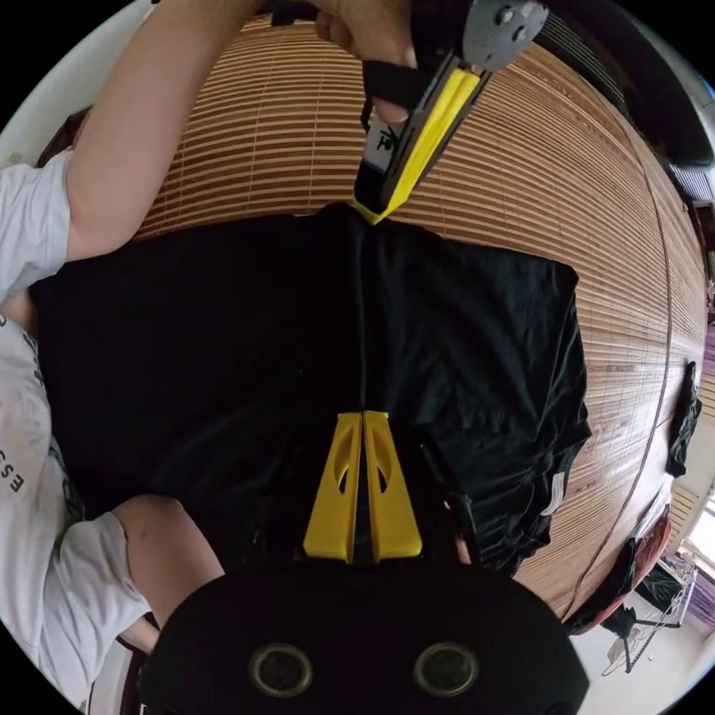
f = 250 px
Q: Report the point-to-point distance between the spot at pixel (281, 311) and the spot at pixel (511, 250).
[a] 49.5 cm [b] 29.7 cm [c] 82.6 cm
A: b
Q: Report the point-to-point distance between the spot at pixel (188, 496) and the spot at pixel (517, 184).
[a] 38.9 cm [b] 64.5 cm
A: b
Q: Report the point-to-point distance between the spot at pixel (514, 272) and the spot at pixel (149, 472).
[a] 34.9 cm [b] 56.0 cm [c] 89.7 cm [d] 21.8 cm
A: b
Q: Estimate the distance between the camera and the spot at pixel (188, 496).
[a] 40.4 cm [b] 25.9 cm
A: b
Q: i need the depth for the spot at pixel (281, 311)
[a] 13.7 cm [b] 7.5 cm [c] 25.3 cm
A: c
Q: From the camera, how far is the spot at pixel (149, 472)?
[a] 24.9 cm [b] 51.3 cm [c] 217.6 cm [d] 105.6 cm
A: a
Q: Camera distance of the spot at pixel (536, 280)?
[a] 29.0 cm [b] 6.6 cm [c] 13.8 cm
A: a
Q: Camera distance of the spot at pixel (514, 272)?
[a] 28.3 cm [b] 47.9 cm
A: a
